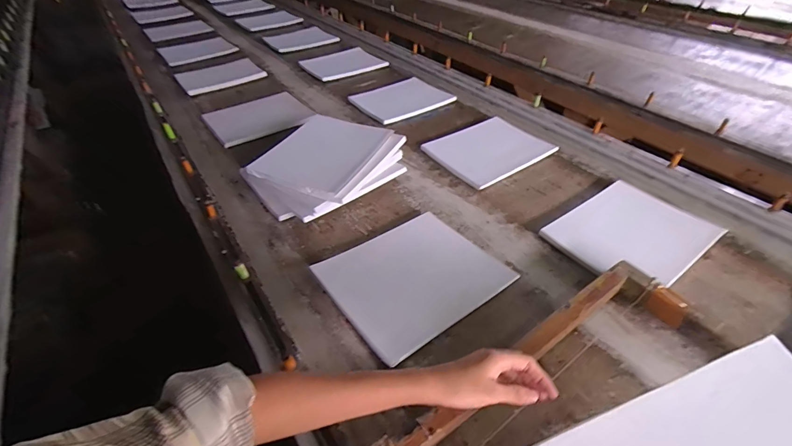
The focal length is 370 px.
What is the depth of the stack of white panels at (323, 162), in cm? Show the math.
Edge pixels: (267, 208), (402, 134)
Real span ~ 34.5 cm
Apparent span = sqrt((402 - 267)**2 + (208 - 134)**2) = 154 px
Depth = focal length * real span / apparent span = 370 * 34.5 / 154 = 82.9 cm
